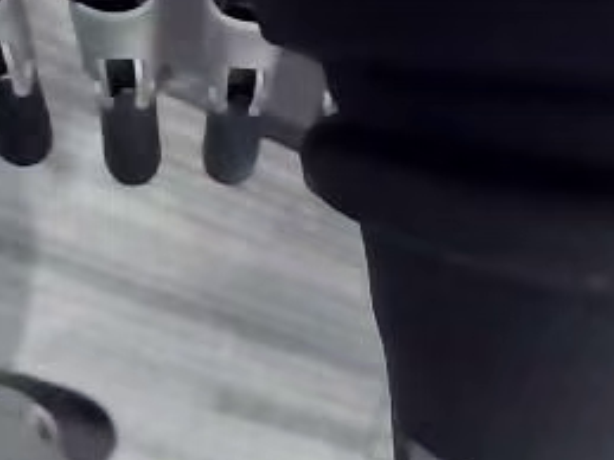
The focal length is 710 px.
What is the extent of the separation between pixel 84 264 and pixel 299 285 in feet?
0.65

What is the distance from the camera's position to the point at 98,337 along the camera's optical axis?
1.868ft

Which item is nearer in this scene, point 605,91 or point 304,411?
point 605,91

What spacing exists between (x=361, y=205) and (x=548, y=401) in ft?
0.08

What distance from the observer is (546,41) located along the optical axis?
0.06m

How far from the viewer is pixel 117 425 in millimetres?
569

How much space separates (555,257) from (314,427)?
62.5 centimetres

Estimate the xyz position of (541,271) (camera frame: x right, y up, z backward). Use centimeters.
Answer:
(1.9, -0.4, -6.2)

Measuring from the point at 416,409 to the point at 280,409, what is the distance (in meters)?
0.59

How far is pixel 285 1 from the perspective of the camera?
0.221ft

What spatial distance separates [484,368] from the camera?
0.222ft

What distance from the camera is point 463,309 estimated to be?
68 millimetres

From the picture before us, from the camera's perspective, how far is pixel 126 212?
0.59m

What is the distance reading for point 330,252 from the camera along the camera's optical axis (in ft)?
2.22

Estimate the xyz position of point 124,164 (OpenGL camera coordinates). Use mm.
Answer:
(-54, 20, -210)

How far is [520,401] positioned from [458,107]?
0.03 meters

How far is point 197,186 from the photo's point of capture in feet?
2.03

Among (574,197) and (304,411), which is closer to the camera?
(574,197)

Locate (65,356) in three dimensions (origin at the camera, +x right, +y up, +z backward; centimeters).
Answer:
(-19.7, -10.3, -55.8)
